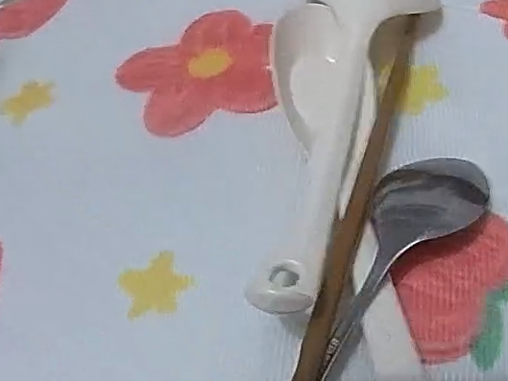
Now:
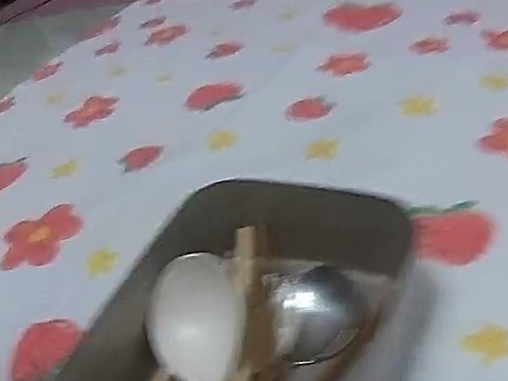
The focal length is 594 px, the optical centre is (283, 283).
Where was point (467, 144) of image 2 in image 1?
out of view
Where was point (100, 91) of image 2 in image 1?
out of view
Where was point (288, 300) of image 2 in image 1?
out of view
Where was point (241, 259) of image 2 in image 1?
out of view
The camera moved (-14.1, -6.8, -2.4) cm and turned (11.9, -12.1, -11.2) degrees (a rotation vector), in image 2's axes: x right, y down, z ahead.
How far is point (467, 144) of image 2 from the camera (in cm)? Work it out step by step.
Match in image 1: out of view, so can't triangulate
Depth ≈ 38.0 cm
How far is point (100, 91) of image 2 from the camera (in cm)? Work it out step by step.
Match in image 1: out of view, so can't triangulate
Depth ≈ 56.1 cm
